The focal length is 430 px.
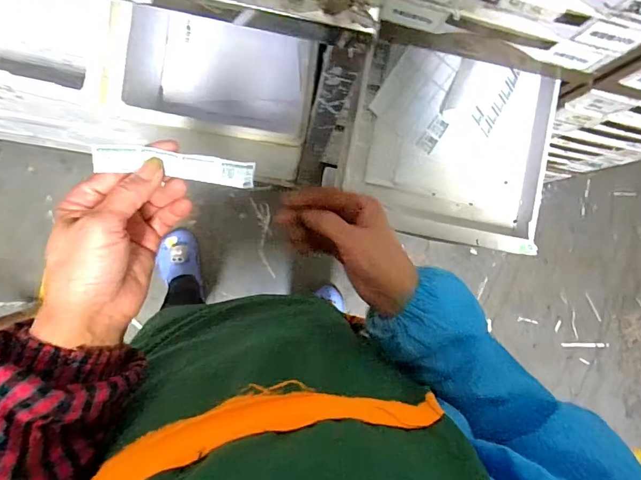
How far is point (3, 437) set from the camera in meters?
0.265

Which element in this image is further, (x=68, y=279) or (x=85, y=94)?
(x=85, y=94)

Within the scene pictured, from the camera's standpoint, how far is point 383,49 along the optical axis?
567mm

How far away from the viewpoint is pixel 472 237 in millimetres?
534

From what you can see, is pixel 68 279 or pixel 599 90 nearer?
pixel 68 279

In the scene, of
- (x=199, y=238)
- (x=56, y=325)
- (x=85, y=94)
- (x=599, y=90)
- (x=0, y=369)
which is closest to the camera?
(x=0, y=369)

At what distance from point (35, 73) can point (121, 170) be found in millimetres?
685

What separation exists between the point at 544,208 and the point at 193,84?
4.019 ft

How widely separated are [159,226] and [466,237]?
361mm

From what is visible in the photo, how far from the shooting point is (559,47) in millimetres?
459

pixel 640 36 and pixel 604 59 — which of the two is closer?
pixel 640 36

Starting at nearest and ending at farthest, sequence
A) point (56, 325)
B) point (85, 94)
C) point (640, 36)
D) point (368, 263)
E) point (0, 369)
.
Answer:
point (0, 369) < point (56, 325) < point (368, 263) < point (640, 36) < point (85, 94)

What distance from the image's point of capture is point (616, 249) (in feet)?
5.067

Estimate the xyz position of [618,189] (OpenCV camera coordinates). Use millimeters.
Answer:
(1120, -189, 1515)

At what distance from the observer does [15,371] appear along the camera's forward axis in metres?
0.270

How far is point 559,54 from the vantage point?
473 mm

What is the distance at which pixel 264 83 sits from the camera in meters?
0.957

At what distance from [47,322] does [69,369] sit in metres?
0.034

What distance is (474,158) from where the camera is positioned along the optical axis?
57.3cm

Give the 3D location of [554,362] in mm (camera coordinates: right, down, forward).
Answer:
(848, 445, 1482)

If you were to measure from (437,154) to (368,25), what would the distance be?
0.931 feet

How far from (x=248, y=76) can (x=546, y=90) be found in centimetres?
60.9

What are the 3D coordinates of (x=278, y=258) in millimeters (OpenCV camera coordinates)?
(-128, 57, 1360)
